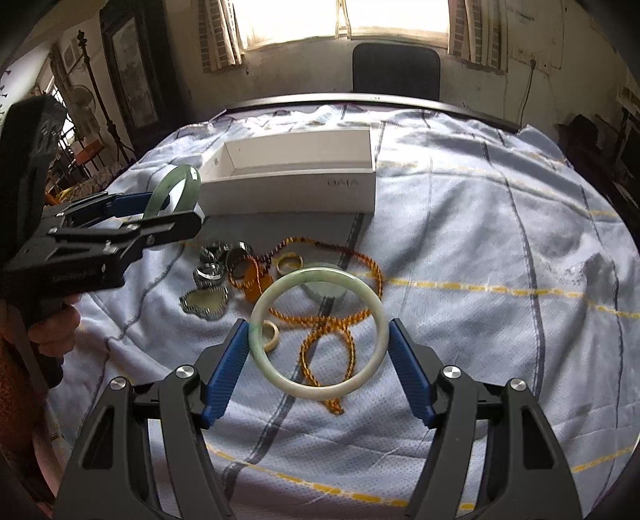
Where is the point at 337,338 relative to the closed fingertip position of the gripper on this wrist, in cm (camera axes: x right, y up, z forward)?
(1.2, -1.3, 2.7)

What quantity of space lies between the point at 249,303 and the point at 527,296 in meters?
0.217

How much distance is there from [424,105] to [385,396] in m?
0.552

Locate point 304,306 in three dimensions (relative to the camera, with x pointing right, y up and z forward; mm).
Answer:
(-9, -31, 173)

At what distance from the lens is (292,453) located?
110mm

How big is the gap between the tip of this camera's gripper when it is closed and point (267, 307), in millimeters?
30

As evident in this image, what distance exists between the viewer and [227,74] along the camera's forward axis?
108.5cm

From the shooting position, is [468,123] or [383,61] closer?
[468,123]

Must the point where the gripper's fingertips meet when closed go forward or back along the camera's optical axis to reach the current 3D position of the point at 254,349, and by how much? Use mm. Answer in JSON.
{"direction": "back", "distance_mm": 20}

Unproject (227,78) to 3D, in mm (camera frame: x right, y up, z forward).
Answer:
(-545, 1116, 1109)

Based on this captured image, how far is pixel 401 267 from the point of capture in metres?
0.182

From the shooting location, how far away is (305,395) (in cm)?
10.2

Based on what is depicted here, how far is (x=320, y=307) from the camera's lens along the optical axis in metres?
0.171

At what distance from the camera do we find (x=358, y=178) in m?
0.194

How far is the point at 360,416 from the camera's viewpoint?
120 mm

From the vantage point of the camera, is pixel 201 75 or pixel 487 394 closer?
pixel 487 394

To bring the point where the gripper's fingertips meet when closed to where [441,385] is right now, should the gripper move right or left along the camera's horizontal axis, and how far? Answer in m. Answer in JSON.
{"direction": "right", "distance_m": 0.041}

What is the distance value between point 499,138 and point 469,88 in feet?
2.965

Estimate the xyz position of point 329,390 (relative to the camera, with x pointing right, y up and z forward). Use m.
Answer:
(0.006, -0.060, 0.103)

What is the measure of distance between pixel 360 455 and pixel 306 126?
446mm

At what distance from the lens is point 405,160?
267 mm

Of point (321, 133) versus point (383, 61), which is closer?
point (321, 133)

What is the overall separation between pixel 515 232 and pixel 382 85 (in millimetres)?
1124

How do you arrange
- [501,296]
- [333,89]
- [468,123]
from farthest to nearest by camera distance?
[333,89]
[468,123]
[501,296]

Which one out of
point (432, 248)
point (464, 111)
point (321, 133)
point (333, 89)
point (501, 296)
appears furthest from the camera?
point (333, 89)

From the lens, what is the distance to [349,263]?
191 millimetres

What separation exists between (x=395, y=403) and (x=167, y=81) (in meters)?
1.818
